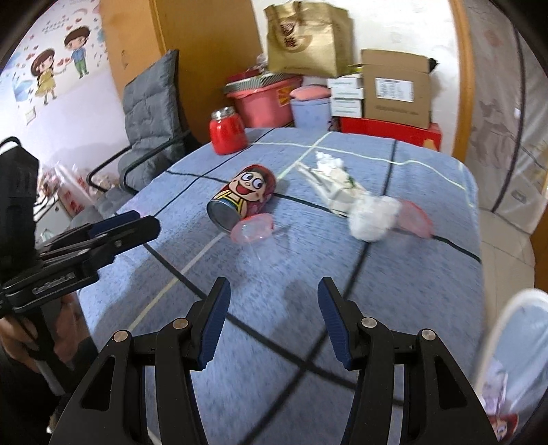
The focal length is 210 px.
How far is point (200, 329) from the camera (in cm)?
7.4
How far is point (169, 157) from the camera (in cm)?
56.3
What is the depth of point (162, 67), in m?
0.410
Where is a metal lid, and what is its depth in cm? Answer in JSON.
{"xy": [225, 112], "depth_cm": 40.8}
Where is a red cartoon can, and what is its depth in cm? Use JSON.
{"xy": [244, 196], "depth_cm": 22.5}
